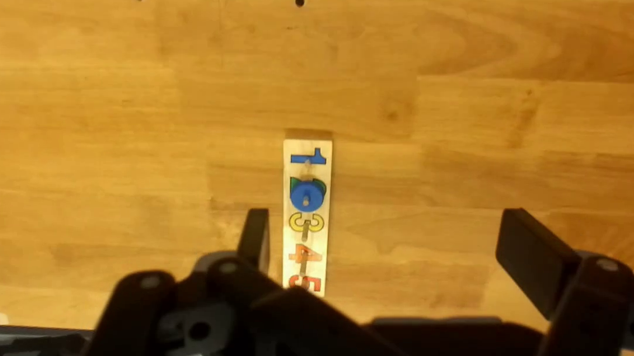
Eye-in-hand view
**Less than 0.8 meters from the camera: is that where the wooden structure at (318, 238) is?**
Yep.

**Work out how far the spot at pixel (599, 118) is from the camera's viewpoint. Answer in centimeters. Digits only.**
45.2

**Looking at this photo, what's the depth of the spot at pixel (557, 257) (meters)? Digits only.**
0.127

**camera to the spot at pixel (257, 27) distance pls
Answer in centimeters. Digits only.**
43.0

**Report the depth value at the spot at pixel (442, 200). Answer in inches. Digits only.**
19.7

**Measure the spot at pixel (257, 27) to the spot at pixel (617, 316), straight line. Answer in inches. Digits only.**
15.9

